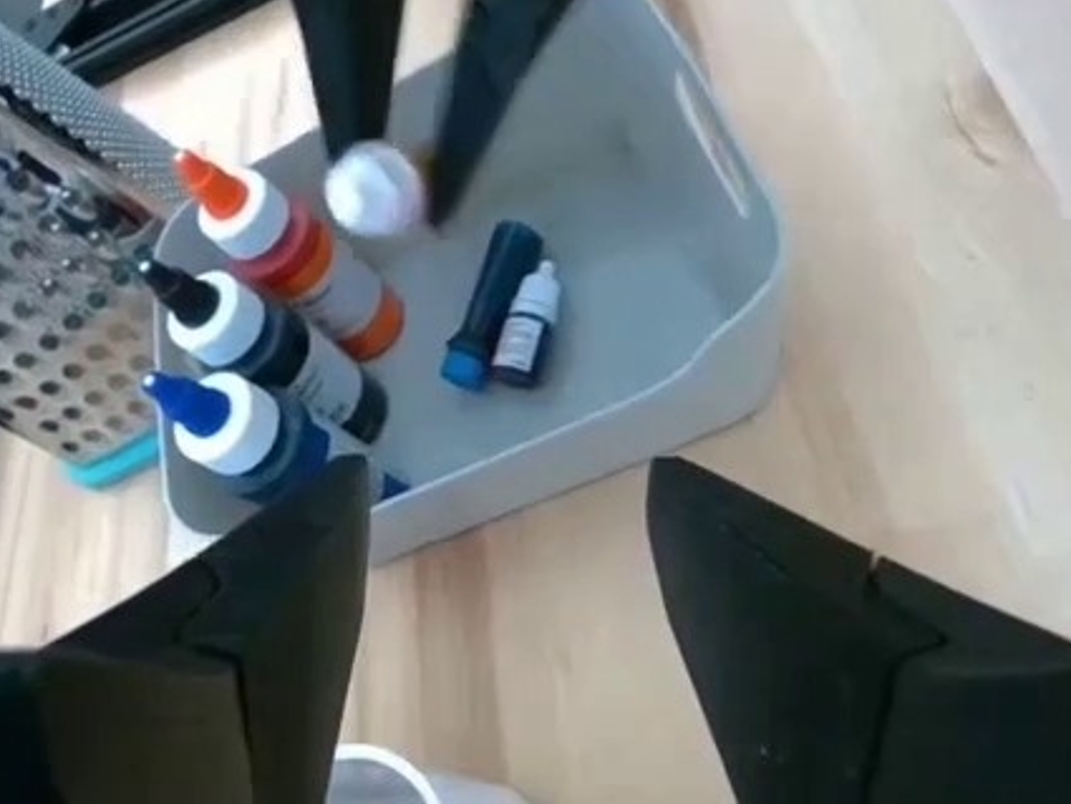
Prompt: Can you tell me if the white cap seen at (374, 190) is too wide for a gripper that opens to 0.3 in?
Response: yes

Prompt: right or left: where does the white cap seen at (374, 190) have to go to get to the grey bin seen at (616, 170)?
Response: right

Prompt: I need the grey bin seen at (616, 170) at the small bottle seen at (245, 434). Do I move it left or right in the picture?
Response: left

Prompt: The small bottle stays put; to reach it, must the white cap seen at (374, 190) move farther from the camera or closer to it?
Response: farther

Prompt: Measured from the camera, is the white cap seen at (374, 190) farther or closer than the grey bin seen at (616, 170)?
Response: closer

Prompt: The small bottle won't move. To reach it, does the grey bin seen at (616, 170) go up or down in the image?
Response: down

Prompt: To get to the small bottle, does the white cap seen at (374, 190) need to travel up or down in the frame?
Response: down

